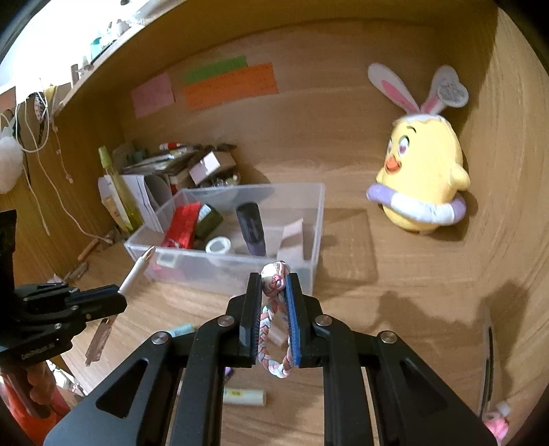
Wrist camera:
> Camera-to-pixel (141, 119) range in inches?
17.1 in
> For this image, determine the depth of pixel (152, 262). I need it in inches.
10.1 in
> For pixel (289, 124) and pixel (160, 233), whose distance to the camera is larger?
pixel (289, 124)
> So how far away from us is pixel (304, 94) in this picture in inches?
12.8 in
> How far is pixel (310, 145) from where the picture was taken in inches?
15.1 in
